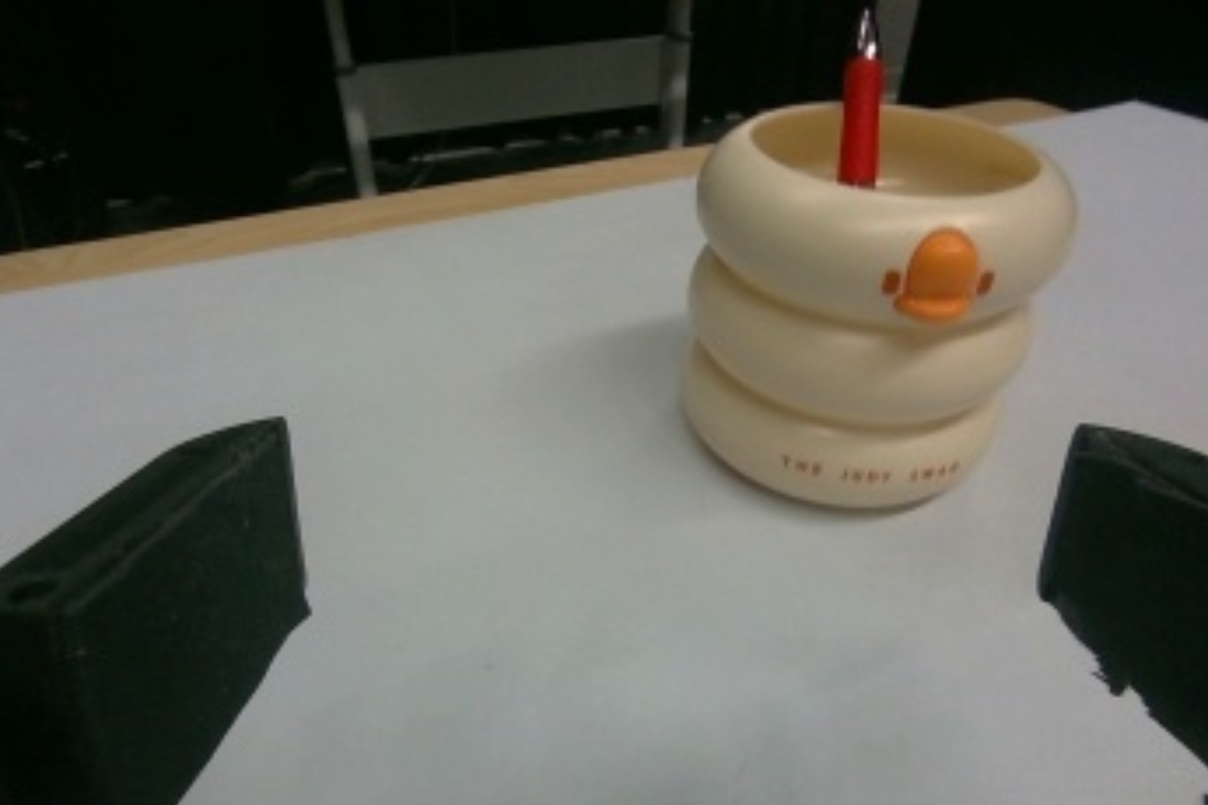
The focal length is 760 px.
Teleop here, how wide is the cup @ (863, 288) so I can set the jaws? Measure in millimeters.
96 mm
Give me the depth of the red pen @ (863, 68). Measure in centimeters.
20.1 cm
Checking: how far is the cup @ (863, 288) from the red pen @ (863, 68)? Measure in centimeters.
6.4 cm
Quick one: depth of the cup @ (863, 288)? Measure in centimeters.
18.5 cm
